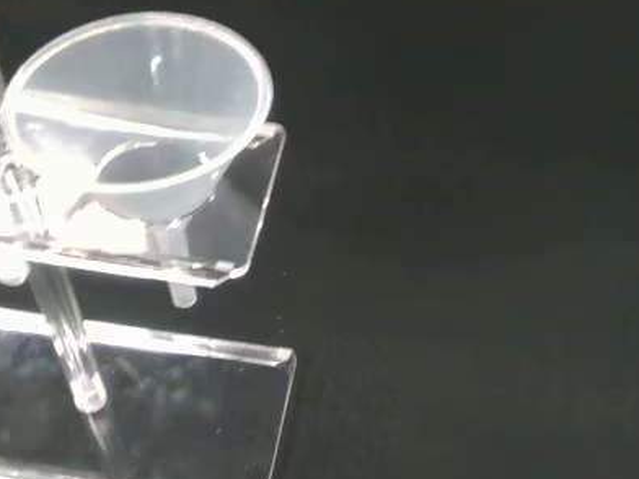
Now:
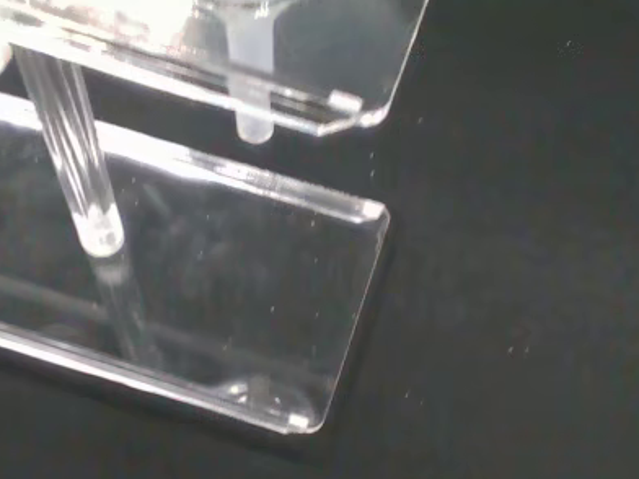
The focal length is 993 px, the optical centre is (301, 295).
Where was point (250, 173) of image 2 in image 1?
[193, 341]
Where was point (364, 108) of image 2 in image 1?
[234, 267]
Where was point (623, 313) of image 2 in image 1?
[470, 404]
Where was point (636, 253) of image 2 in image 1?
[474, 361]
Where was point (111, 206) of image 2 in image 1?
[95, 373]
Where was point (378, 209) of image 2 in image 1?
[288, 353]
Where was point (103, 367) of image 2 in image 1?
out of view
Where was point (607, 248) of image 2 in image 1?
[453, 361]
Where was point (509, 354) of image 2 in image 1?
[392, 442]
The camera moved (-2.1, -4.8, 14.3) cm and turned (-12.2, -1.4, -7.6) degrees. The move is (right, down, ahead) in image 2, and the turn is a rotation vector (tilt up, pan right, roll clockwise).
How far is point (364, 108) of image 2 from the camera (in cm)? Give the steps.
Same point in image 1: (234, 267)
Lens distortion: small
With the camera's turn undone = (234, 267) rotated by (12.2, 1.4, 7.6) degrees = (275, 44)
Parallax in x = 275 - 364 = -89 px
Pixels from centre = 275 - 301 = -26 px
Depth = (focal length * move right - pixels from centre * move ahead) / parallax = (993 * (-2.1) - (-26) * 14.3) / (-89) = (-2085.3 - (-371.8)) / (-89) = -1713.5 / (-89) = 19.3 cm
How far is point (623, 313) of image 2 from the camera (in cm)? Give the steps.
Same point in image 1: (470, 404)
Lens distortion: small
With the camera's turn undone = (470, 404) rotated by (12.2, 1.4, 7.6) degrees = (493, 215)
Parallax in x = 493 - 623 = -130 px
Pixels from centre = 493 - 301 = 192 px
Depth = (focal length * move right - pixels from centre * move ahead) / parallax = (993 * (-2.1) - 192 * 14.3) / (-130) = (-2085.3 - 2745.6) / (-130) = -4830.9 / (-130) = 37.2 cm
